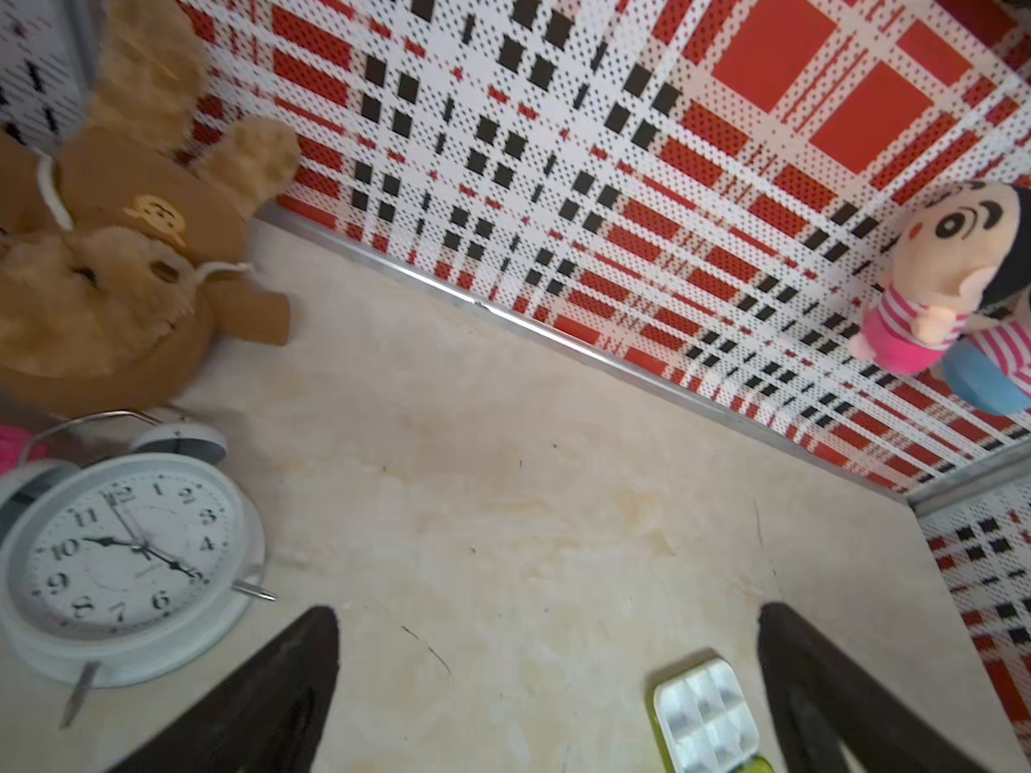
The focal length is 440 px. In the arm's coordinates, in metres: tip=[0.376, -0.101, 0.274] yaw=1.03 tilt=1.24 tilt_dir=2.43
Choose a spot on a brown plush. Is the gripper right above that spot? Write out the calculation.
Brown plush: at (87, 279)
Where the gripper would land: (364, 738)
Gap right in the image ~ -0.221 m
Gap up in the image ~ 0.186 m
Image right, in the arm's axes = (cos(yaw), sin(yaw)) = (cos(1.03), sin(1.03)) = (0.515, 0.857)
Image up, in the arm's axes = (-sin(yaw), cos(yaw)) = (-0.857, 0.515)
Move = gap right * image right + gap up * image up = -0.221 * (0.515, 0.857) + 0.186 * (-0.857, 0.515) = (-0.273, -0.094) m
New position = tip + move = (0.376, -0.101) + (-0.273, -0.094) = (0.103, -0.195) m
Distance to move = sqrt((-0.273)**2 + (-0.094)**2) = 0.289 m
Lined up (within 0.02 m)? 0.289 >= 0.02, so no
